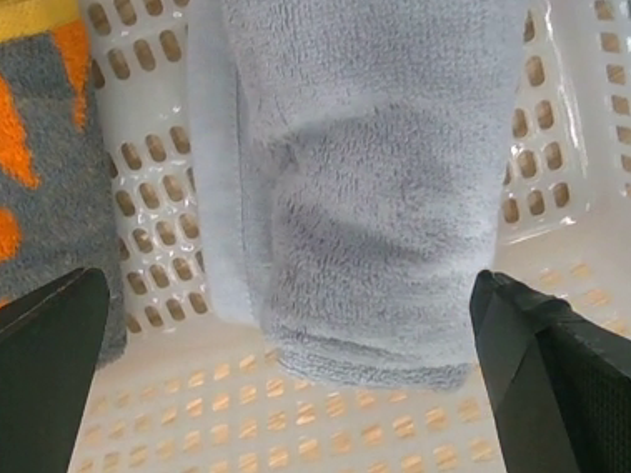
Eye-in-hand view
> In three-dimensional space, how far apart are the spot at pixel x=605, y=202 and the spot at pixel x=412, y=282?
The estimated distance from the spot at pixel x=412, y=282 to the spot at pixel x=605, y=202 is 0.101 m.
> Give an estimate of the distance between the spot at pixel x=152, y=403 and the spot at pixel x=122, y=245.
The segment joining the spot at pixel x=152, y=403 and the spot at pixel x=122, y=245 has a length of 0.061 m.
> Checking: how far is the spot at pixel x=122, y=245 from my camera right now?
In this image, the depth of the spot at pixel x=122, y=245 is roughly 0.249 m.
